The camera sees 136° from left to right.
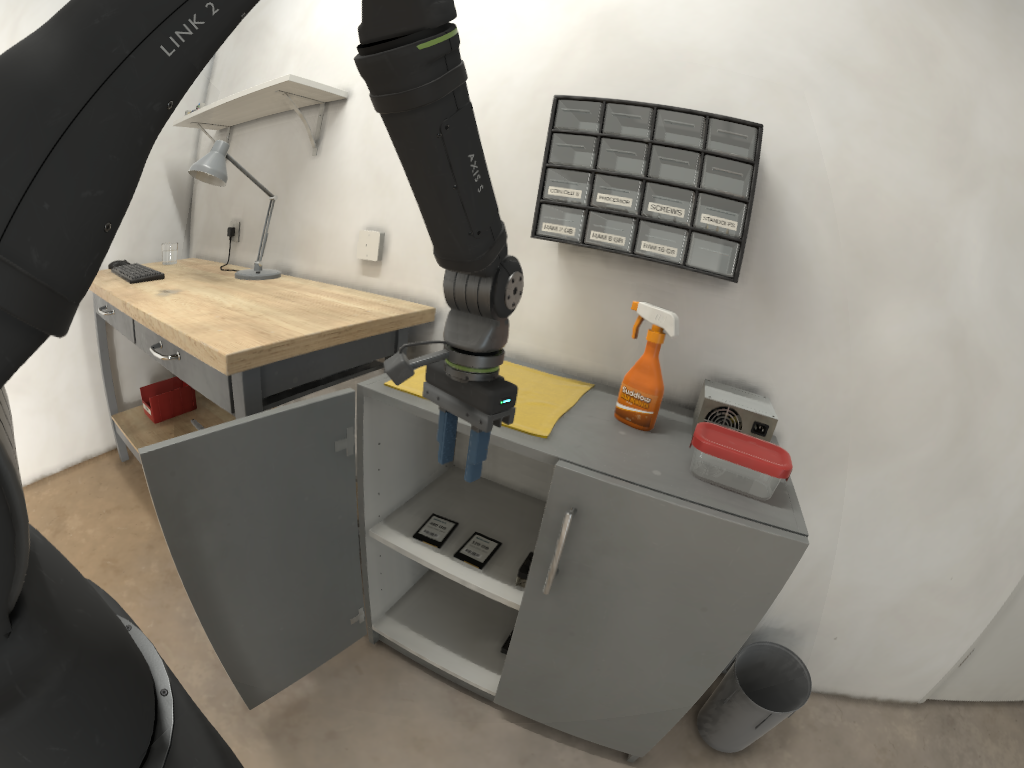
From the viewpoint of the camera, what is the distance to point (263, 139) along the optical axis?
1272 mm

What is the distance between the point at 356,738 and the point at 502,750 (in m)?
0.357

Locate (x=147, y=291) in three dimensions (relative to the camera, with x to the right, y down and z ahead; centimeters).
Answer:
(-105.9, -26.9, 92.1)

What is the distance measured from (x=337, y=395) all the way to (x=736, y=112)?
3.218 feet

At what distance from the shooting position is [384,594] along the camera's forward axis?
3.379 feet

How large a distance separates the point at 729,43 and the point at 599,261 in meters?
0.613

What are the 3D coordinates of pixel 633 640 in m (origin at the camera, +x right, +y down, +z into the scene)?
(0.211, 0.446, 0.640)

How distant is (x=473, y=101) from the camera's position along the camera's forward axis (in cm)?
93.3

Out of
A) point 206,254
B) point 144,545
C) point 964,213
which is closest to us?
point 964,213

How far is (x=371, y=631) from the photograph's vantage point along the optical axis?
1016 millimetres

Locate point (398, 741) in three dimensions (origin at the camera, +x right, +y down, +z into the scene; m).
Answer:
(-0.275, 0.865, 0.768)

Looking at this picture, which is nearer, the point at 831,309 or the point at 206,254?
the point at 831,309

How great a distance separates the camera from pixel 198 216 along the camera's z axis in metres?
1.569

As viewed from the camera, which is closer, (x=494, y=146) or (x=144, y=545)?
(x=494, y=146)

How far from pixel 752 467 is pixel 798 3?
1.020 m

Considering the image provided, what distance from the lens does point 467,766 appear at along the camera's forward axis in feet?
2.414

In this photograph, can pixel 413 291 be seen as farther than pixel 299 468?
Yes

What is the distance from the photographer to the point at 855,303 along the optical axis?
0.701 m

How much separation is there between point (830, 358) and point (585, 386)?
1.833 feet

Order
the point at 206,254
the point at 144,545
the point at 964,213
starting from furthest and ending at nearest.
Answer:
the point at 206,254 → the point at 144,545 → the point at 964,213

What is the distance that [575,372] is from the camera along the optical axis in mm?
1015

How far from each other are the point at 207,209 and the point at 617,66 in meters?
1.797

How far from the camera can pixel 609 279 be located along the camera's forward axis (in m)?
0.924
